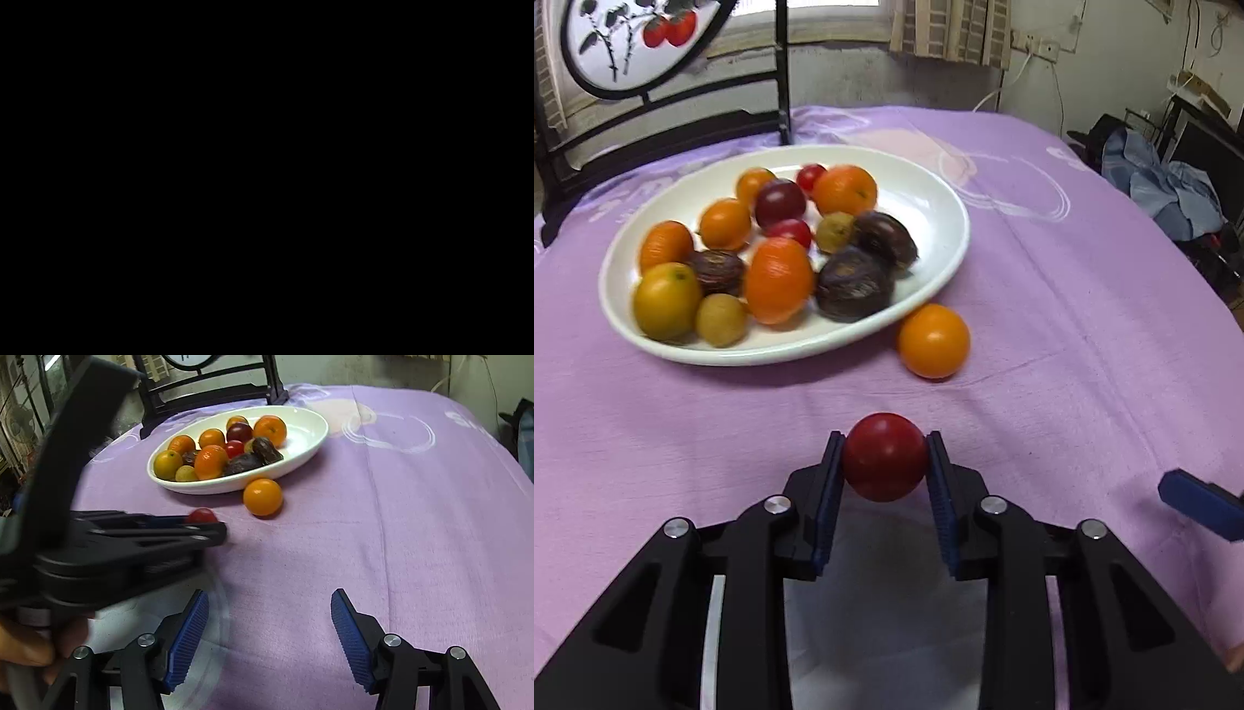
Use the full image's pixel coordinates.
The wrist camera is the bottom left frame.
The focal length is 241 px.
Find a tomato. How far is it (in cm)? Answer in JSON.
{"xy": [201, 516], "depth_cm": 19.5}
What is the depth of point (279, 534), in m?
0.212
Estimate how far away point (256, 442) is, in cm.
25.1
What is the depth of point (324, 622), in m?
0.149
